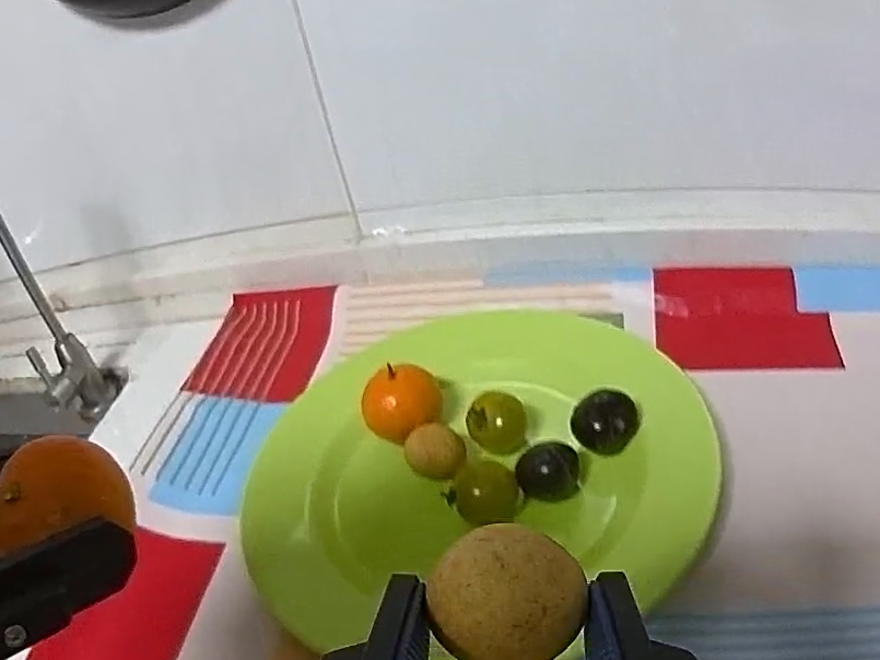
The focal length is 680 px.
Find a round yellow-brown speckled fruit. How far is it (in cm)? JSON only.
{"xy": [505, 594], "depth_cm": 10.6}
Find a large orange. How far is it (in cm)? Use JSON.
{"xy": [61, 481], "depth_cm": 12.7}
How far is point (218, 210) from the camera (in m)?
0.428
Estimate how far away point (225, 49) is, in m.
0.343
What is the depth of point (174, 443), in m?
0.355
